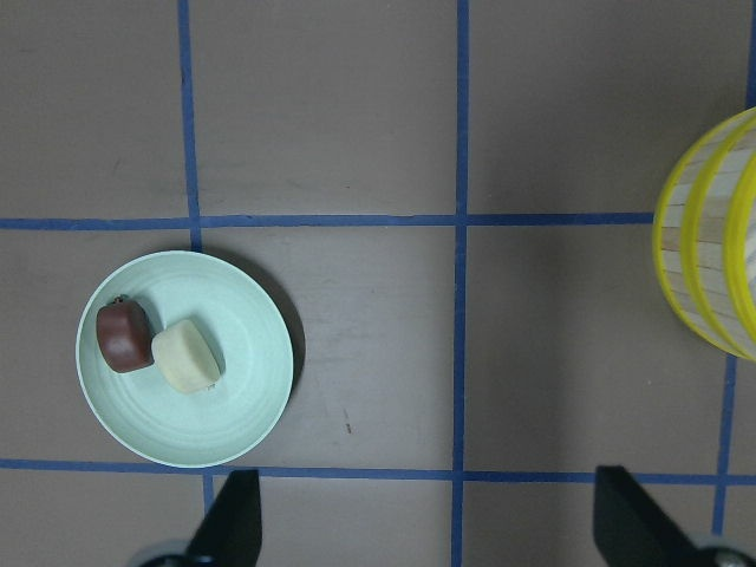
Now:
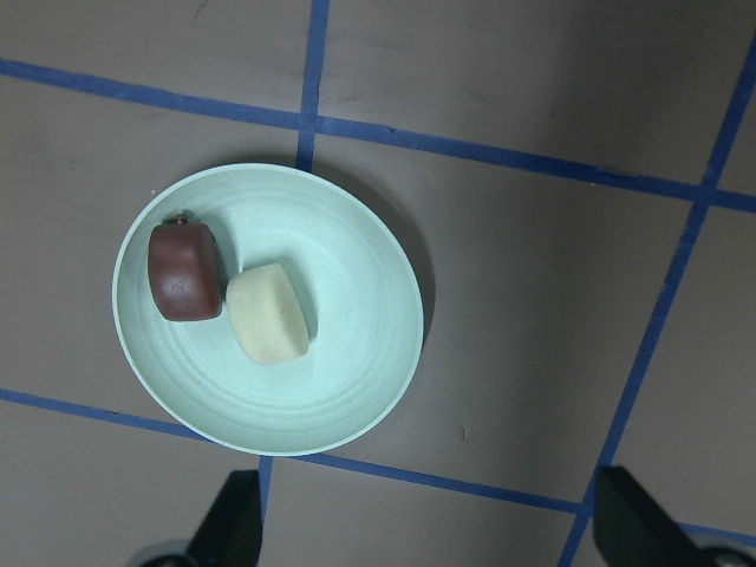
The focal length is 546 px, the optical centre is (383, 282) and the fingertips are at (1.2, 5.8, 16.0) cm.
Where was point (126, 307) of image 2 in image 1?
[88, 372]
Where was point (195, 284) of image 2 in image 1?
[130, 341]
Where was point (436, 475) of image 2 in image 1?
[335, 467]
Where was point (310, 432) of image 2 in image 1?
[231, 444]
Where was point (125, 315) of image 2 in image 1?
[88, 378]
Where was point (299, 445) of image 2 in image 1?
[224, 454]
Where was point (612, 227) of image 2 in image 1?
[408, 253]
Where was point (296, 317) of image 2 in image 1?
[203, 352]
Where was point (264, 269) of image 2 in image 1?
[177, 323]
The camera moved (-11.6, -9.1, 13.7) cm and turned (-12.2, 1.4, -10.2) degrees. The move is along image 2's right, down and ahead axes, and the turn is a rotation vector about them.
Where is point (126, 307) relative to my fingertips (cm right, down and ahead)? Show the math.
Same point in image 1: (88, 372)
Lens distortion: small
Without the rotation = (88, 372) rotated by (12.2, -1.4, 10.2) degrees = (70, 201)
Parallax in y = 201 - 307 = -106 px
Pixels from centre = 201 - 282 = -81 px
Depth = (focal length * move down - pixels from centre * move ahead) / parallax = (546 * (-9.1) - (-81) * 13.7) / (-106) = (-4968.6 - (-1109.7)) / (-106) = -3858.9 / (-106) = 36.4 cm
Right of the camera = (x - centre x) * depth / focal length = (126 - 383) * 36.4 / 546 = -17.1 cm
Down from the camera = (y - centre y) * depth / focal length = (307 - 282) * 36.4 / 546 = 1.7 cm
Offset = (right, down, depth) - fingertips = (-17.1, 1.7, 36.4) - (1.2, 5.8, 16.0) = (-18.3, -4.1, 20.4) cm
Between the fingers? no
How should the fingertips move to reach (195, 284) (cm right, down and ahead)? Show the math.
Same point in image 1: (130, 341)
Lens distortion: small
Without the rotation = (130, 341) rotated by (12.2, -1.4, 10.2) degrees = (115, 177)
Parallax in y = 177 - 284 = -107 px
Pixels from centre = 177 - 282 = -105 px
Depth = (focal length * move down - pixels from centre * move ahead) / parallax = (546 * (-9.1) - (-105) * 13.7) / (-107) = (-4968.6 - (-1438.5)) / (-107) = -3530.1 / (-107) = 33.0 cm
Right of the camera = (x - centre x) * depth / focal length = (195 - 383) * 33.0 / 546 = -11.4 cm
Down from the camera = (y - centre y) * depth / focal length = (284 - 282) * 33.0 / 546 = 0.1 cm
Offset = (right, down, depth) - fingertips = (-11.4, 0.1, 33.0) - (1.2, 5.8, 16.0) = (-12.6, -5.7, 17.0) cm
Between the fingers? no
